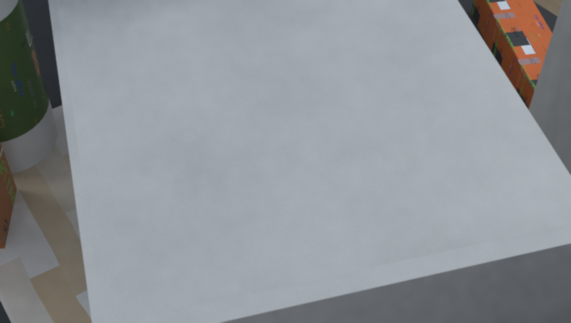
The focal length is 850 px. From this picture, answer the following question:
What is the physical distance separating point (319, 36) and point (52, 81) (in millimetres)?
481

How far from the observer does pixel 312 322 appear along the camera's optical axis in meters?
0.318

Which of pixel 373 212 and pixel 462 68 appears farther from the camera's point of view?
pixel 462 68

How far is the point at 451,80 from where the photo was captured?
1.265 feet

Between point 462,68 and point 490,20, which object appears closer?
point 462,68

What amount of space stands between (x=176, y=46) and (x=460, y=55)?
0.434ft

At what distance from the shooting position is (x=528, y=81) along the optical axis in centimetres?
77.5

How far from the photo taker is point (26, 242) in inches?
27.34

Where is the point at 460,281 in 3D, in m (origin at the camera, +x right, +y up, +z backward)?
(0.067, -0.046, -0.324)

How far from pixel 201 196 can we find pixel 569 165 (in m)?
0.196

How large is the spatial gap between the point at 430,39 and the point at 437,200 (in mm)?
98

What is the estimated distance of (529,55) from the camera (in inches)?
31.32

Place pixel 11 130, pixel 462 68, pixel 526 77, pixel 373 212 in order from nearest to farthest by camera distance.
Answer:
pixel 373 212 < pixel 462 68 < pixel 11 130 < pixel 526 77

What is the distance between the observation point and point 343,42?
0.403 meters

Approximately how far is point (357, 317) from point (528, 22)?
0.578 m

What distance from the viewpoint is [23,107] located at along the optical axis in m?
0.703

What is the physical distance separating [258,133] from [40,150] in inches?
17.09

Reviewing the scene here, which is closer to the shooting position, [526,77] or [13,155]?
[13,155]

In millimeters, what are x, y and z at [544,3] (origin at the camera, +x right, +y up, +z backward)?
(661, 405, -2184)

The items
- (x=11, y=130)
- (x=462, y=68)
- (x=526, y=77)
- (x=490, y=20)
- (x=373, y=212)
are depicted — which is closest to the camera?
(x=373, y=212)

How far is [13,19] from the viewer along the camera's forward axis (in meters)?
0.651

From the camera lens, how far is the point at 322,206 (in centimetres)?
33.7

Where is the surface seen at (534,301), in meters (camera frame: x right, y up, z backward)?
(0.103, -0.058, -0.353)
